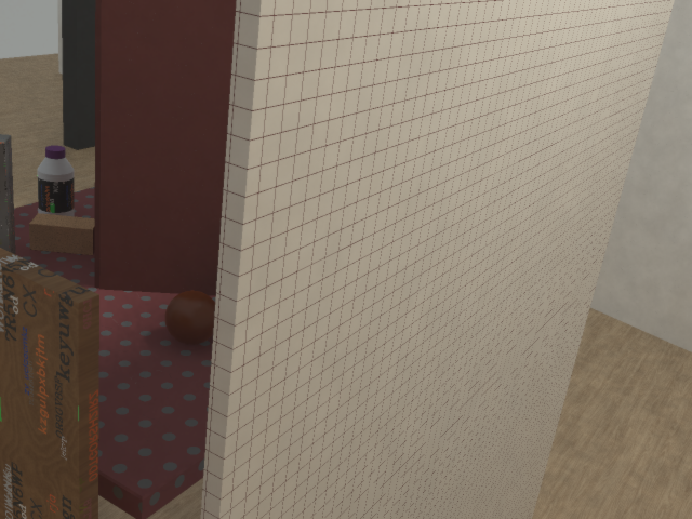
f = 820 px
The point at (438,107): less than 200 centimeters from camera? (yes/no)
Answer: yes
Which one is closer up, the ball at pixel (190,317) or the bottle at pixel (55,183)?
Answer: the ball
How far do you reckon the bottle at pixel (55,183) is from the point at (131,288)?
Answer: 27.6 centimeters
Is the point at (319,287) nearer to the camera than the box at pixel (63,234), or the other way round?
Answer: the point at (319,287)
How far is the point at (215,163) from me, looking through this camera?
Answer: 107.2 centimeters
